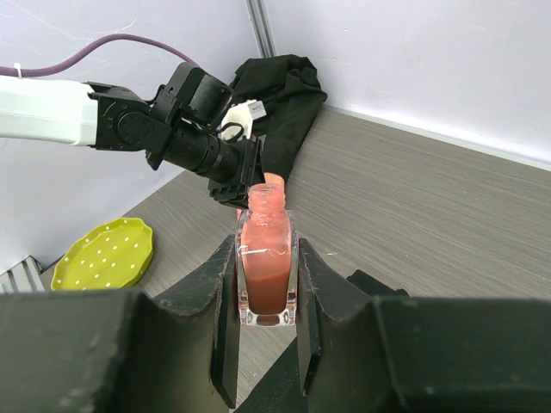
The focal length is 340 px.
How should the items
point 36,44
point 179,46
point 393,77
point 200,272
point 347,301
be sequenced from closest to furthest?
point 347,301 → point 200,272 → point 36,44 → point 393,77 → point 179,46

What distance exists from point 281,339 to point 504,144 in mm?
513

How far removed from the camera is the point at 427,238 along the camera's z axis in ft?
1.632

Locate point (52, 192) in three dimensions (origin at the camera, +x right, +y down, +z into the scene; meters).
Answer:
(-0.458, -0.028, 0.681)

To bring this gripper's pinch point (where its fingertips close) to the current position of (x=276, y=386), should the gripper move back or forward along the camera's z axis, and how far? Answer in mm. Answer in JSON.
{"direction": "forward", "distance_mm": 248}

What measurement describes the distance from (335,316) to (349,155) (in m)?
0.639

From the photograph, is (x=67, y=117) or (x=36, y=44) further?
(x=36, y=44)

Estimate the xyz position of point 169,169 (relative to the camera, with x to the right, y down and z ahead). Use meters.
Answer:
(-0.269, -0.093, 0.843)

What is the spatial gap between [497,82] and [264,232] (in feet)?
1.975

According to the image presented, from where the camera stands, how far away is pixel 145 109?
0.364m

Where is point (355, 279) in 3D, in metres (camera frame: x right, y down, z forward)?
(0.109, 0.101, 0.463)

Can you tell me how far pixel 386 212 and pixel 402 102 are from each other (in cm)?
28.4

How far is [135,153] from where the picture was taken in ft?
2.517

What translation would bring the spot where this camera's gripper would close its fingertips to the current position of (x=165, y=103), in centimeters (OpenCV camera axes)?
(-12.5, -13.6, 23.6)

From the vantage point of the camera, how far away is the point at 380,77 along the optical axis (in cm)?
70.0

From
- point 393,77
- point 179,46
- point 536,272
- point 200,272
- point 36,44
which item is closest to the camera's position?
point 200,272

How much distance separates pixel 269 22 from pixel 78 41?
17.28 inches

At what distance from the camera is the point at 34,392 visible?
0.029 metres

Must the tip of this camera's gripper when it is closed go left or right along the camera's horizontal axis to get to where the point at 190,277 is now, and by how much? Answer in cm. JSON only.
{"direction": "left", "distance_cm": 2.2}

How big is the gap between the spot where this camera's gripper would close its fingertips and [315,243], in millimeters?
400

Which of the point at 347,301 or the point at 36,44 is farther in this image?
the point at 36,44

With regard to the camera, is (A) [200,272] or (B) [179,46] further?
(B) [179,46]

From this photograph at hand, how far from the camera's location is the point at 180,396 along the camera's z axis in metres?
0.056

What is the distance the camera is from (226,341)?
0.084m

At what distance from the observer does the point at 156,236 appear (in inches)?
25.47

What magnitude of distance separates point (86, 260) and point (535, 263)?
727mm

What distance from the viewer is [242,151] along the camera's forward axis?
1.557ft
